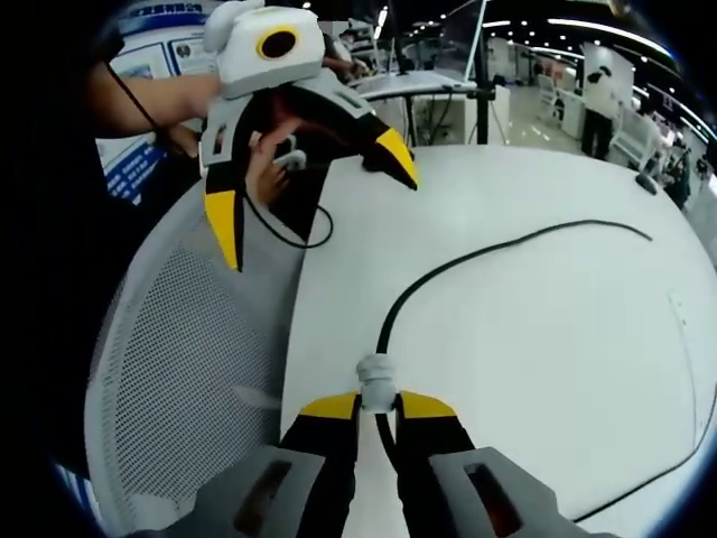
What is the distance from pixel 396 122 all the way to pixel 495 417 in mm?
1701

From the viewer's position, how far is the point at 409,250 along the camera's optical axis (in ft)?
0.914

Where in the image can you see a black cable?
[438,270]

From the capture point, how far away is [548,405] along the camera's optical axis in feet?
0.464

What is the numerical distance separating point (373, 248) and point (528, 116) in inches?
179.11

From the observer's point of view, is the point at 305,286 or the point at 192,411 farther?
the point at 305,286

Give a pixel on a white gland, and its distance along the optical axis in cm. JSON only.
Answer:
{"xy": [376, 379], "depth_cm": 11.4}

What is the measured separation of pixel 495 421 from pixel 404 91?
53.7 centimetres

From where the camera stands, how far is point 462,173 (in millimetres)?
371

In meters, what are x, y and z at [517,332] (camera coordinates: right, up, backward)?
(0.142, -0.052, -0.192)

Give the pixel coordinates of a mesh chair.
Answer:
(179, 369)

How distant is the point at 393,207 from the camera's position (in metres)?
0.335

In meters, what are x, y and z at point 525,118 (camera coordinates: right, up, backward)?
(2.589, 2.634, -2.581)

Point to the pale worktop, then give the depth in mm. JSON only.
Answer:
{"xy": [537, 369], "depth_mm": 165}

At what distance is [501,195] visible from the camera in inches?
12.49

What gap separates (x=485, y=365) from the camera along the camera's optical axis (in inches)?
7.12

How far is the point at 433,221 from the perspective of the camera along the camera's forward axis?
30.3cm

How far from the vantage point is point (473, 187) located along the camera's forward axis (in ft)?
1.112

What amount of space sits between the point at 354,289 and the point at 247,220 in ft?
0.544

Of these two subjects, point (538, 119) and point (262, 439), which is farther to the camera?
point (538, 119)

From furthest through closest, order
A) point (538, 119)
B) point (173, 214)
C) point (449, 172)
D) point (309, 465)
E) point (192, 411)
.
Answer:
point (538, 119)
point (449, 172)
point (173, 214)
point (192, 411)
point (309, 465)
